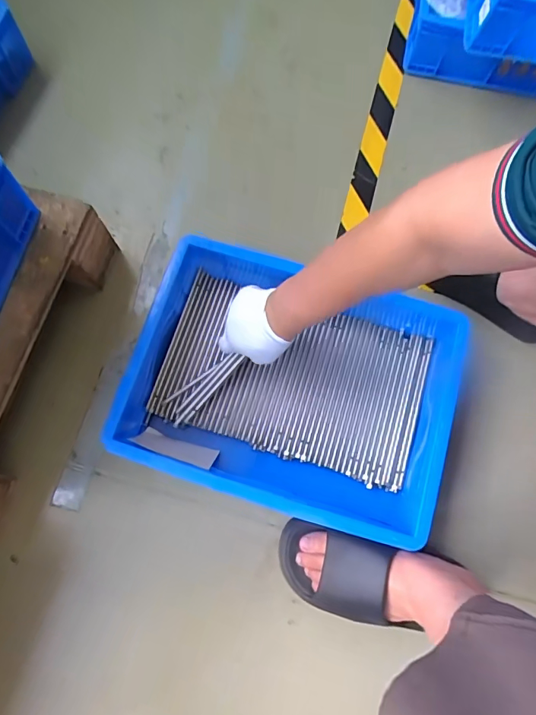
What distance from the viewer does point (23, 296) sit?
0.567 metres

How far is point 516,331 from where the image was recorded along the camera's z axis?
2.297ft

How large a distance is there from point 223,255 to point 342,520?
1.264 feet

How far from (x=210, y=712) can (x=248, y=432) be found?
13.22 inches

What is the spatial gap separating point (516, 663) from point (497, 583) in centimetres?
32.9

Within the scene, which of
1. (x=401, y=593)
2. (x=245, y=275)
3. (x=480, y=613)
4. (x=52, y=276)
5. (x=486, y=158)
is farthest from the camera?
(x=245, y=275)

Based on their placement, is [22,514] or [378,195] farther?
[378,195]

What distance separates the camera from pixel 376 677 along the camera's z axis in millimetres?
586

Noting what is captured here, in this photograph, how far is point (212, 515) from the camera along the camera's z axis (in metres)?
0.625

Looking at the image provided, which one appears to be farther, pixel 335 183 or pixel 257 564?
pixel 335 183

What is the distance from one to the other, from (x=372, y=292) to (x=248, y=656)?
487mm

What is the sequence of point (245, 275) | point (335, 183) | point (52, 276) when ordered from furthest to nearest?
1. point (335, 183)
2. point (245, 275)
3. point (52, 276)

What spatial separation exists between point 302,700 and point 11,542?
0.442 meters

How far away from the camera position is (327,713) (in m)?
0.563

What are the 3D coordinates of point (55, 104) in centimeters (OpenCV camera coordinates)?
(-43.0, -51.1, 88.7)

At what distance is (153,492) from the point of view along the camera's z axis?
25.09 inches

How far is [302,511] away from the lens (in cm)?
53.4

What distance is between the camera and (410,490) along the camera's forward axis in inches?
23.36

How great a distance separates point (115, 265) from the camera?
75.0 centimetres

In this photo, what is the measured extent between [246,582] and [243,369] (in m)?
0.290

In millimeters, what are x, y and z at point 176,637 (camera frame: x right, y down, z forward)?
(-117, 357, 566)

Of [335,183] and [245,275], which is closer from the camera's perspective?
[245,275]

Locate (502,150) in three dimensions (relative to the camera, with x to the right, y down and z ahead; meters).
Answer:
(0.163, -0.144, 0.308)
